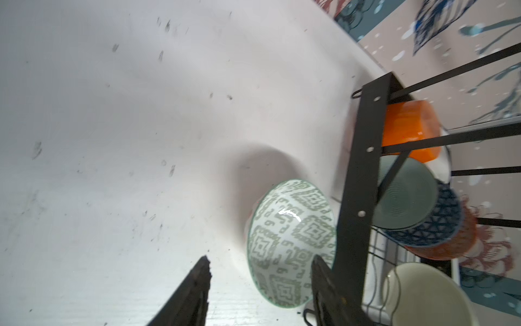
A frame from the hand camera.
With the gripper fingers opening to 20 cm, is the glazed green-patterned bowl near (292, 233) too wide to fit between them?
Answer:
nope
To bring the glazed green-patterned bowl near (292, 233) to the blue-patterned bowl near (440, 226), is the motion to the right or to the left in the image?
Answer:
right
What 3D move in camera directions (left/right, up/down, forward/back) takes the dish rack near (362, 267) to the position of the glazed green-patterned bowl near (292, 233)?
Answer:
7.8 cm left, then 2.7 cm up, then 2.7 cm forward
